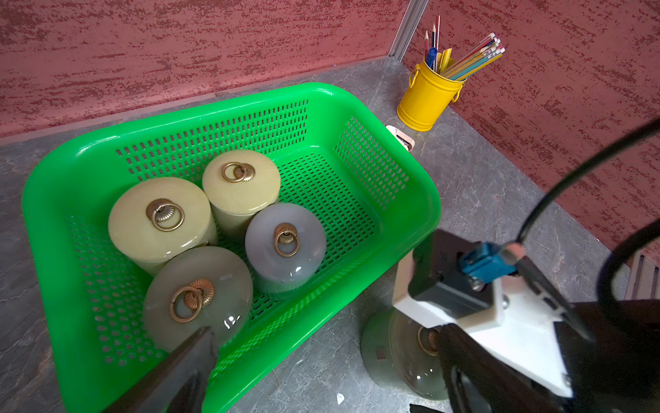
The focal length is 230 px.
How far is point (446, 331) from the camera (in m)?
0.09
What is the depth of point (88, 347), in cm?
15.6
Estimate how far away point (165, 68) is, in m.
0.39
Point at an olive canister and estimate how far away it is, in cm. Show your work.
Position in the image: (161, 217)
Opposite edges: (141, 183), (177, 255)
Size in the image = sqrt((177 - 141)**2 + (255 - 183)**2) = 80 px
Actual size ~ 7.6 cm
Distance from the camera = focal length * actual size / size in the image = 230 * 7.6 / 80 = 21.9 cm
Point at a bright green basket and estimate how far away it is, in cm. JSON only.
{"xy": [351, 175], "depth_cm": 40.1}
